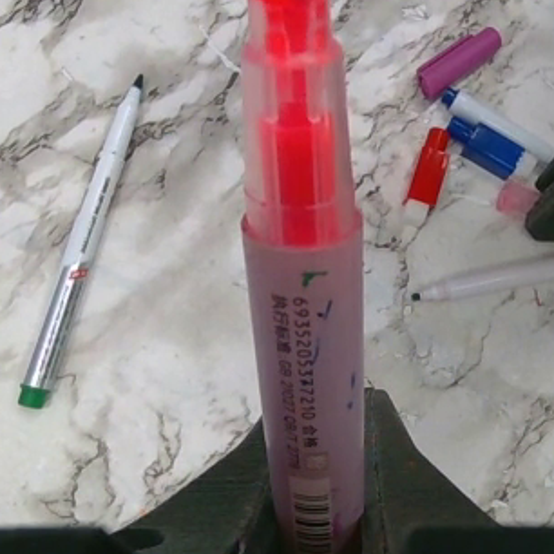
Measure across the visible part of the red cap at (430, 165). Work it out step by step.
Physical size ≈ 3.2 cm
Opposite edges: (421, 202), (441, 128)
Apparent size = √((441 − 421)² + (202 − 128)²) = 77 px
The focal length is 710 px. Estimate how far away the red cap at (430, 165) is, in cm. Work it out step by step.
Distance = focal length × physical size ÷ apparent size = 710 × 3.2 ÷ 77 = 29.5 cm
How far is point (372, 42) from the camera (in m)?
0.30
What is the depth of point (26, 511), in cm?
26.0
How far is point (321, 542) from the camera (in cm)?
8.6
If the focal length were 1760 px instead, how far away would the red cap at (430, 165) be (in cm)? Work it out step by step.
Distance = focal length × physical size ÷ apparent size = 1760 × 3.2 ÷ 77 = 73.1 cm
